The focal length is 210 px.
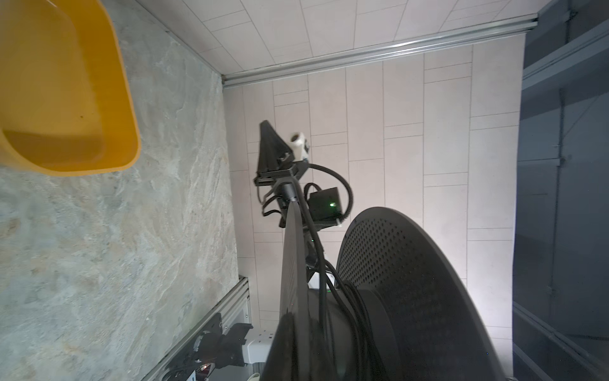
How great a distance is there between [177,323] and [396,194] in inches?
29.42

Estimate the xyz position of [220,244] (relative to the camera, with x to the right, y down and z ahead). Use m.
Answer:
(-0.246, 0.130, 0.710)

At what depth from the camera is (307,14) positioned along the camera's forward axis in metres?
0.538

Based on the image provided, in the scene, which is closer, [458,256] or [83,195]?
[83,195]

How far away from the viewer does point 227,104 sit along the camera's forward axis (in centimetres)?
83.3

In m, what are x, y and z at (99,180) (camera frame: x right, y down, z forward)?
(-0.333, -0.038, 0.365)

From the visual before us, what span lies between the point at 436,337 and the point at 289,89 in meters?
0.824

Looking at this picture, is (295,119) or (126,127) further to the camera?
(295,119)

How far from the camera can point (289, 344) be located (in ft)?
0.237

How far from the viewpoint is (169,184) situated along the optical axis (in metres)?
0.512

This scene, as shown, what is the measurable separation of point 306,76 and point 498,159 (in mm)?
677

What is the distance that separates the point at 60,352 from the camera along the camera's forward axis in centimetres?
30.4

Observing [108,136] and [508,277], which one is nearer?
[108,136]

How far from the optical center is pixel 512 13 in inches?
22.60

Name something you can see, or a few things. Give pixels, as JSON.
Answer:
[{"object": "cable", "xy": [356, 306]}]

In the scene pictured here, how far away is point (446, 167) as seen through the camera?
0.703 metres

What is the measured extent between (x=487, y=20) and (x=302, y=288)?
2.944 feet

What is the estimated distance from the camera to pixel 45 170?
250mm
